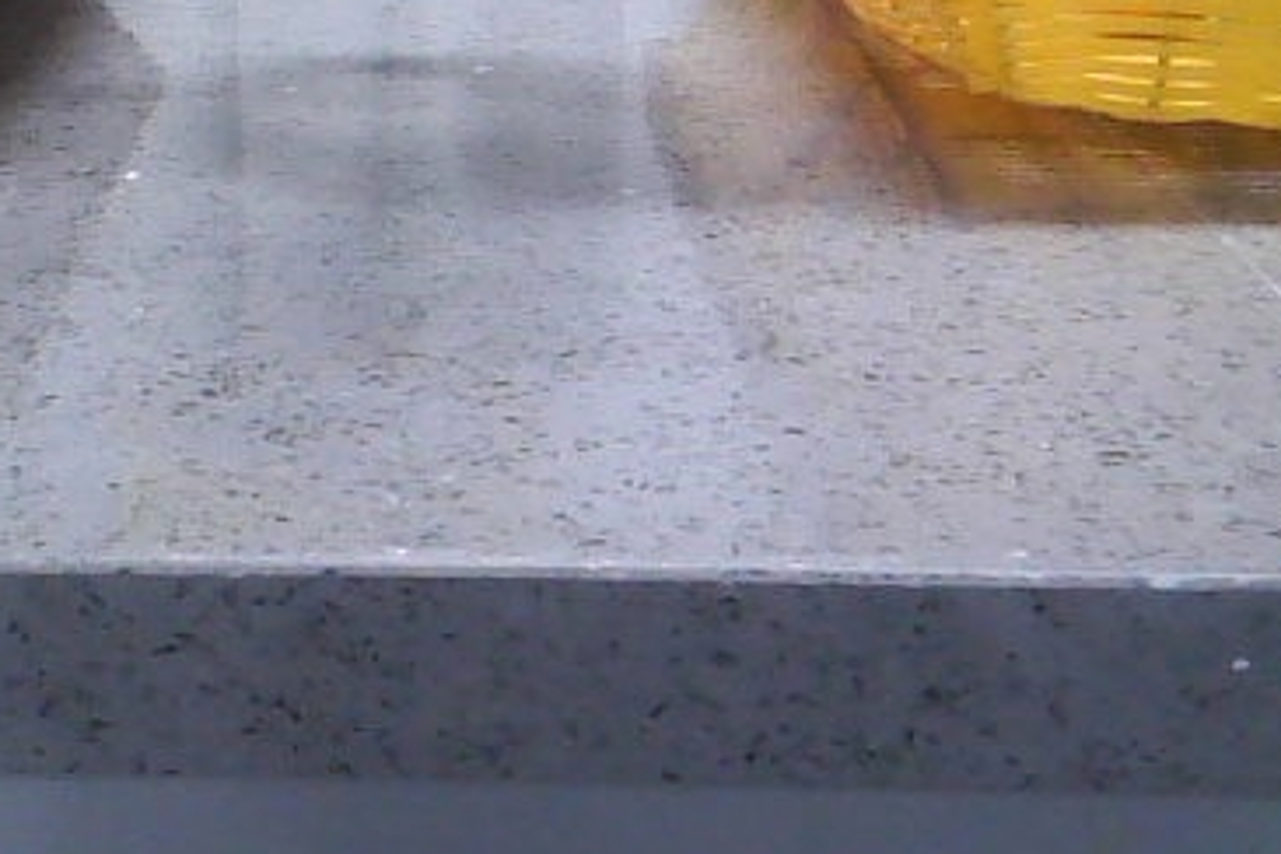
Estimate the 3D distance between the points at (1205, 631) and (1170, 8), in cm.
14.8
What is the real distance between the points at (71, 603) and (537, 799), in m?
0.089
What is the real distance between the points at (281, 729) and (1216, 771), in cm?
14.1
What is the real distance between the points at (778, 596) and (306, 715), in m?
0.073
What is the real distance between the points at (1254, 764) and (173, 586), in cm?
16.4
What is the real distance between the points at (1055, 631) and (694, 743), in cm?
5.5
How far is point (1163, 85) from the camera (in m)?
0.359
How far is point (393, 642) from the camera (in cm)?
25.4
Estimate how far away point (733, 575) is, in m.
0.251
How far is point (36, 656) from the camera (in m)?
0.256
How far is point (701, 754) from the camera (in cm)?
26.1
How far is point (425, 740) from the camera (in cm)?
26.1
